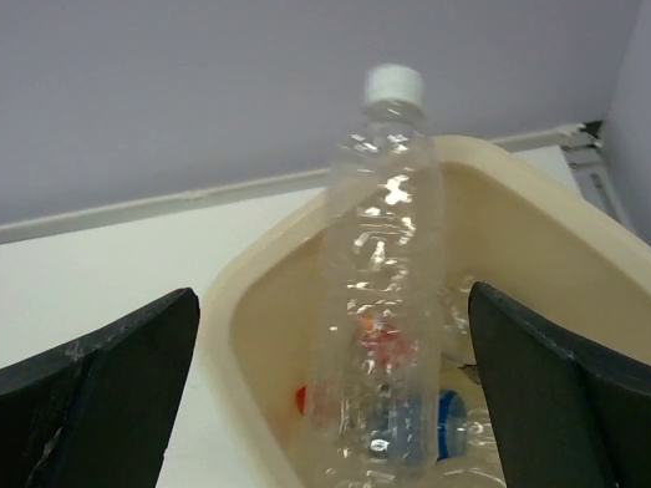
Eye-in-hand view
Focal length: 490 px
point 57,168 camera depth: 25.5 inches.
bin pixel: 534,224
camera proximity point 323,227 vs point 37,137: Point 323,227.
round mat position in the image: Not in frame.
